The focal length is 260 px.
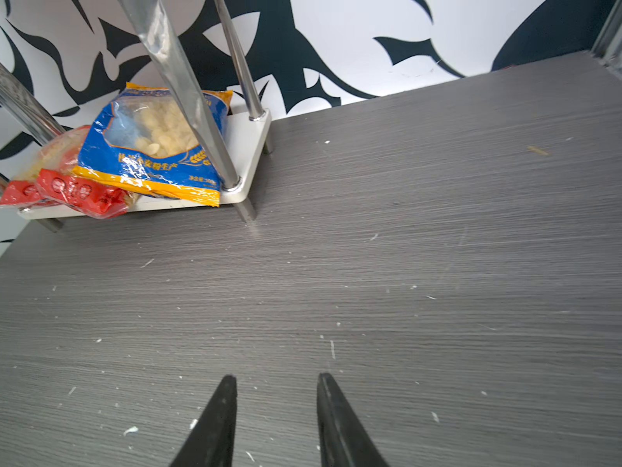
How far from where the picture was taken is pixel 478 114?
0.432 m

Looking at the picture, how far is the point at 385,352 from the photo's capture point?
0.258 metres

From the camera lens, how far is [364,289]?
0.299 meters

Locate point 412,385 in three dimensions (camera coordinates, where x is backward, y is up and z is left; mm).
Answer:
(-240, -124, -87)

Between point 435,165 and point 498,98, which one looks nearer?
point 435,165

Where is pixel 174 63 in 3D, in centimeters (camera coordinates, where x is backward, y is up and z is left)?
(-24.1, 15.5, 13.4)

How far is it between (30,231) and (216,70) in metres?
0.546

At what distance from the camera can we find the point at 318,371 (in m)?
0.257

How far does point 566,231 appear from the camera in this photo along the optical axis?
0.298 metres

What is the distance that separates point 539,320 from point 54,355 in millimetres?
566

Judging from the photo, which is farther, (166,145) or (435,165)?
(435,165)

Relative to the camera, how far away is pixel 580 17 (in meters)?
0.468

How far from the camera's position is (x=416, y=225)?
0.336 metres

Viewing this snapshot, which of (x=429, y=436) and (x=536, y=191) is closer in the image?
(x=429, y=436)

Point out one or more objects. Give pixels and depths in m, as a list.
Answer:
- shelf (244, 133): 0.422 m

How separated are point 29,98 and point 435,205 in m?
0.756

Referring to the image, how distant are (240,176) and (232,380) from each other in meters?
0.304

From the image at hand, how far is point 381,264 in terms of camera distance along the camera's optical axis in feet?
1.026
